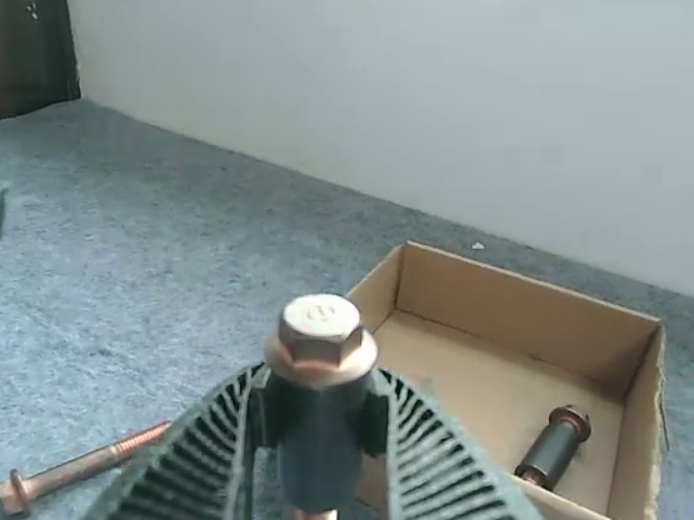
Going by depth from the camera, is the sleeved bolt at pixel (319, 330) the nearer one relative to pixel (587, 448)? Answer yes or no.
Yes
